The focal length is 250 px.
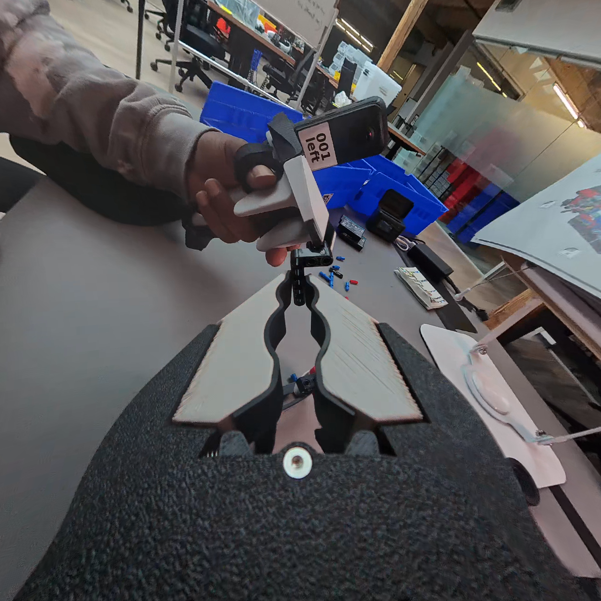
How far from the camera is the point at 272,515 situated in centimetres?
4.5

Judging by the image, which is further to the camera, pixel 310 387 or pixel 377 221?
pixel 377 221

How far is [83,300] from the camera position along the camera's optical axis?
7.59 inches

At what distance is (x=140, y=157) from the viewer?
0.246 metres

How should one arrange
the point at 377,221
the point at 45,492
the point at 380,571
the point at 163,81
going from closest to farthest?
the point at 380,571, the point at 45,492, the point at 377,221, the point at 163,81

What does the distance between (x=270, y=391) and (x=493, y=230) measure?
0.437 m

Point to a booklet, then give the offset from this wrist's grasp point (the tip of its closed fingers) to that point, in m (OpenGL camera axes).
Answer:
(552, 221), offset (0.307, 0.082, -0.154)

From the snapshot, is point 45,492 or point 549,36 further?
point 549,36

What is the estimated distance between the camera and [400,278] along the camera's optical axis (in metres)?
0.500

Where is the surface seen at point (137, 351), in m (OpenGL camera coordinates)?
(-0.121, -0.038, -0.188)

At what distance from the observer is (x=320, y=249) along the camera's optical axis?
143 millimetres

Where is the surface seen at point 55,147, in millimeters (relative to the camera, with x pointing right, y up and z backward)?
(-253, 158, -261)

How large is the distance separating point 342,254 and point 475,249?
522.7cm

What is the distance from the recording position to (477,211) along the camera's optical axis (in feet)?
14.058

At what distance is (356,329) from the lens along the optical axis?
0.307ft

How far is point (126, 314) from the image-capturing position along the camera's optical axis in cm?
20.1

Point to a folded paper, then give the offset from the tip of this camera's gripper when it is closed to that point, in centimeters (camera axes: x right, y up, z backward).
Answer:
[419, 288], offset (22.4, 0.9, -32.2)

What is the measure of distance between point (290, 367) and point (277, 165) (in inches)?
6.85

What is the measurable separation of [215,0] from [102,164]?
9.530 feet
